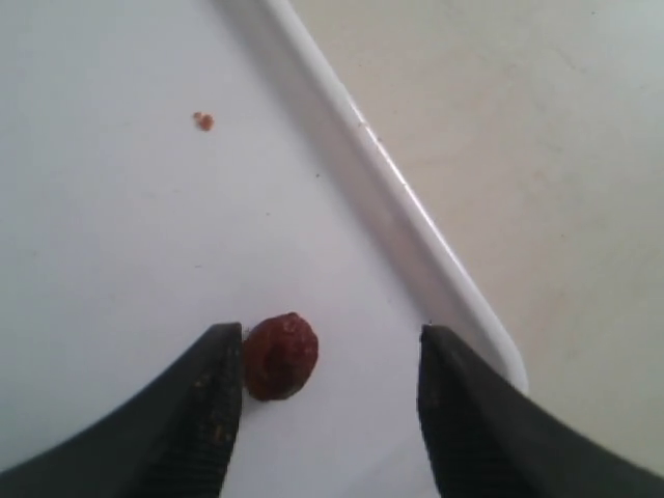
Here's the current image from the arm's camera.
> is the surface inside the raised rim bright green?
no, the surface inside the rim is white.
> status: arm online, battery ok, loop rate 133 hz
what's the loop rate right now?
133 hz
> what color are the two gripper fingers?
black or dark grey
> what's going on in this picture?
two dark gripper fingers are over a white tray with a dark red, roundish lump near the left finger and a few small specks scattered about.
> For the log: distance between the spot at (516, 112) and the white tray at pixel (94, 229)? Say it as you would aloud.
six inches
